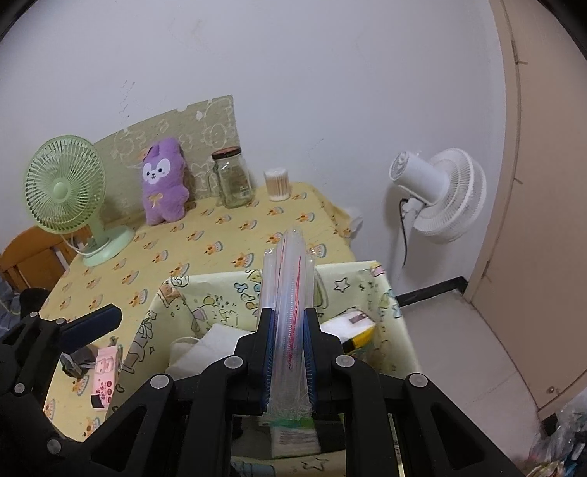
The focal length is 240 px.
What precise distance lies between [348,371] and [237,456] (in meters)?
0.16

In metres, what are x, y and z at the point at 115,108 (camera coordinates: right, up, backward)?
(-0.499, 0.384, -0.462)

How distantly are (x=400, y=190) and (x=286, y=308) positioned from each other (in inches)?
30.13

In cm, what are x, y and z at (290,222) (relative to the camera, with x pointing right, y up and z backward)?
(-0.5, 3.2, -47.3)

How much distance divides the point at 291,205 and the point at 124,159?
1.688 ft

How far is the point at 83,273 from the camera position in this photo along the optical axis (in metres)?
0.41

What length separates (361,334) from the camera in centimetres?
15.5

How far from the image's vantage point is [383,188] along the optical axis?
29.22 inches

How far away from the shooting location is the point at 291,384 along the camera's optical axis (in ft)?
0.36

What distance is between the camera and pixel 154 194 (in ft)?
1.71

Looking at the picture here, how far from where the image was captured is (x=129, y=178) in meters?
0.58

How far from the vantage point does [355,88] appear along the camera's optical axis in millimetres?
564

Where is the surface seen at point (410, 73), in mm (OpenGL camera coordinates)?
(362, 516, -542)

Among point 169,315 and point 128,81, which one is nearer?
point 169,315

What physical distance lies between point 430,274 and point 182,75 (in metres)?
1.28

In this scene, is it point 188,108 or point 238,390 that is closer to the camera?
point 238,390

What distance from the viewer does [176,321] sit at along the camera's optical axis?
0.19 meters

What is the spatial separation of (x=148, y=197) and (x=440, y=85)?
0.95 metres

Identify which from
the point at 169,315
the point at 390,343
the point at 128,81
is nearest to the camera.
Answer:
the point at 390,343

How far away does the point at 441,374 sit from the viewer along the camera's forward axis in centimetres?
78.1

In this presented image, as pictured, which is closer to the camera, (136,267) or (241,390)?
(241,390)

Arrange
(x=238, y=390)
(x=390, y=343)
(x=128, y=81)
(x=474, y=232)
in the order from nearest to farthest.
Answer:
(x=238, y=390), (x=390, y=343), (x=128, y=81), (x=474, y=232)

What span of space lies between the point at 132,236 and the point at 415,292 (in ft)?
4.03
